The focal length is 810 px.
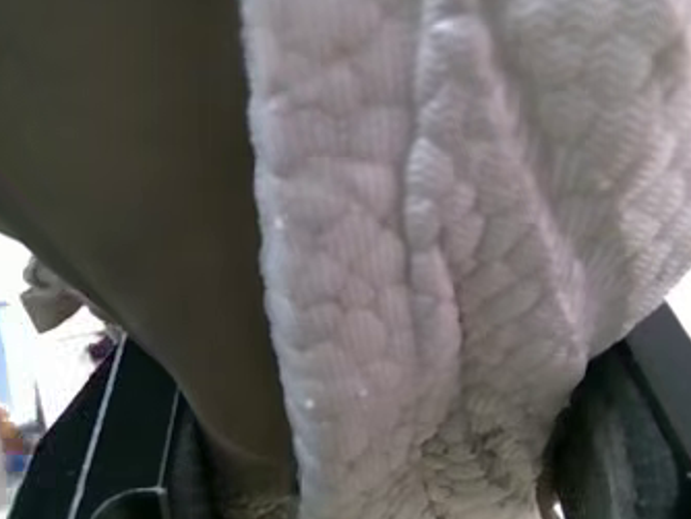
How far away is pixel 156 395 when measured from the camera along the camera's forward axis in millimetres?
68

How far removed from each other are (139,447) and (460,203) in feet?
0.102

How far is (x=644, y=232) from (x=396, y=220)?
0.019 metres

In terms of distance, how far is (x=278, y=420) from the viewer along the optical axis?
6.9 cm

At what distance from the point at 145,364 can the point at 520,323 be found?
32 mm

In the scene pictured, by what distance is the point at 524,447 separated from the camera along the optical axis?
0.076 metres

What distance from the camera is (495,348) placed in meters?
0.065

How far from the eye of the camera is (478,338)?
65 millimetres

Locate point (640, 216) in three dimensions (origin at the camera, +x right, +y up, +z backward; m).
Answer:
(0.022, 0.003, -0.061)

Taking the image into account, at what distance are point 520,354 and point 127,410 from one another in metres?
0.032

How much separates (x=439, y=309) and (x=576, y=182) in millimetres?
14

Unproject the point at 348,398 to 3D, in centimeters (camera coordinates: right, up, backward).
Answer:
(0.0, -1.1, -6.4)

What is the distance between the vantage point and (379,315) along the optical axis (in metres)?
0.061

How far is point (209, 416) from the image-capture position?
6.7 cm

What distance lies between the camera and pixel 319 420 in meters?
0.064

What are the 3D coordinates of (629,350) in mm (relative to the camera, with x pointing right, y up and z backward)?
(24, -8, -69)

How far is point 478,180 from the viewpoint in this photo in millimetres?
59

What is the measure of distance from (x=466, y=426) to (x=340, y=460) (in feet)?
0.042
